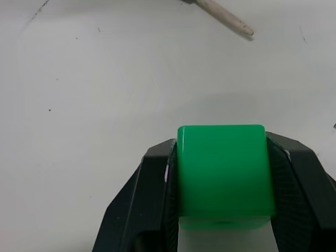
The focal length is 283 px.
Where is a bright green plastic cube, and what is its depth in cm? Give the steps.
Position in the image: (223, 168)
Opposite edges: (179, 178), (270, 174)
Size in pixels = √((270 − 179)² + (178 − 174)²) = 91 px
True size ≈ 2.6 cm
Distance from the camera = focal length × true size / size in pixels = 283 × 2.6 / 91 = 8.1 cm
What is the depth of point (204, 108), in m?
0.124
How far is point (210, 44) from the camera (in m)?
0.139
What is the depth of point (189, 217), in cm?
7.6
